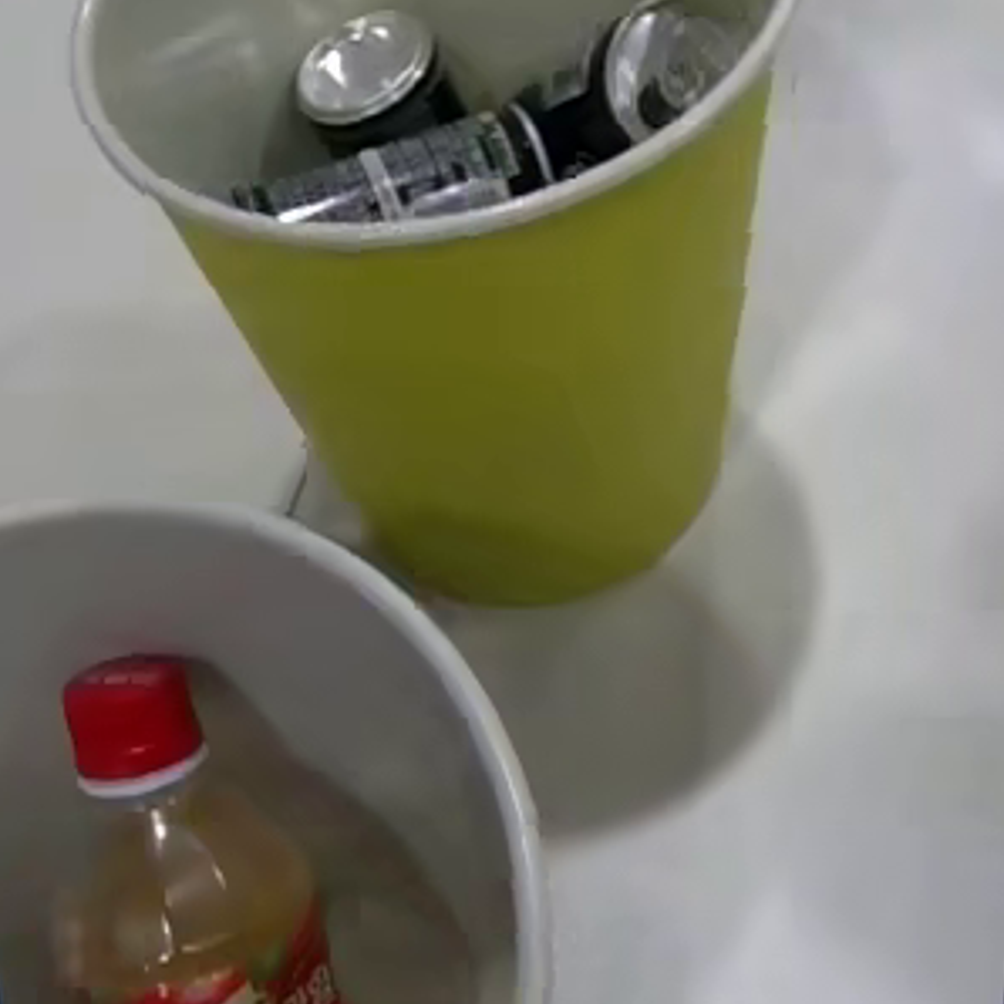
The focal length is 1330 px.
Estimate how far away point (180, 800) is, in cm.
32.9
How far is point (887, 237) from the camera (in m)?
0.592
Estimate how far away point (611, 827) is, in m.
0.478
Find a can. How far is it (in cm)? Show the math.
Pixel: (379, 75)
Edges: (301, 113), (440, 54)
Size in the image = sqrt((440 - 301)^2 + (113 - 54)^2) = 151 px
True size: about 5.1 cm
Distance from the camera = focal length * true size / size in the image = 1330 * 5.1 / 151 = 44.9 cm
